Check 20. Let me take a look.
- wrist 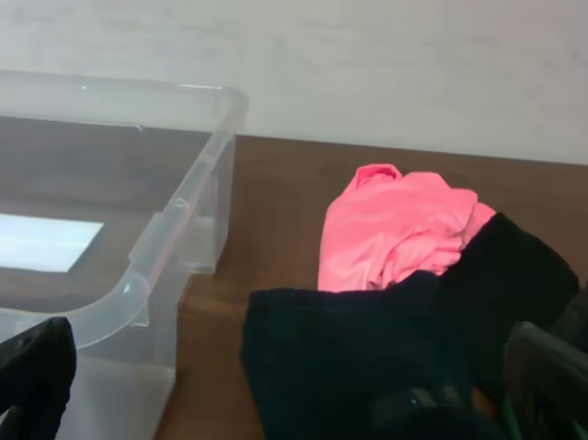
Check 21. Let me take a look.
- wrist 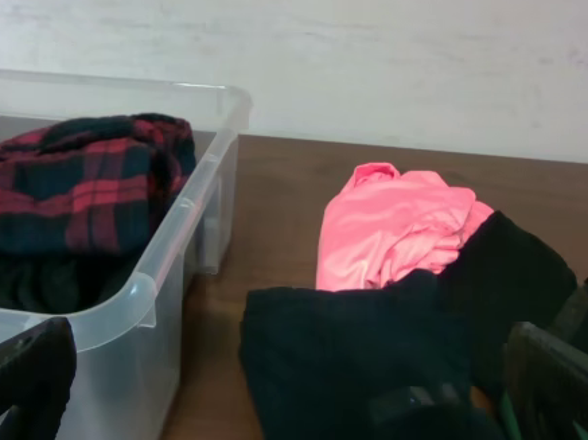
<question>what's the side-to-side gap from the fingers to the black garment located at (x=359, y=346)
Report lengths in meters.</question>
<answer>0.04 m right</answer>
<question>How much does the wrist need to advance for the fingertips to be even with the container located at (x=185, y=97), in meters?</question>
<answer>about 0.30 m</answer>
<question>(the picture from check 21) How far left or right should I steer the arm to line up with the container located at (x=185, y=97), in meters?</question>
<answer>0.09 m left</answer>
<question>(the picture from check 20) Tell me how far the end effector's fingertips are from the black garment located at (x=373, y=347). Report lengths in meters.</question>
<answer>about 0.17 m</answer>
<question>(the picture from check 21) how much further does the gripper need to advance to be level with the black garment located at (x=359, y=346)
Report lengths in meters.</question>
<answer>about 0.12 m</answer>
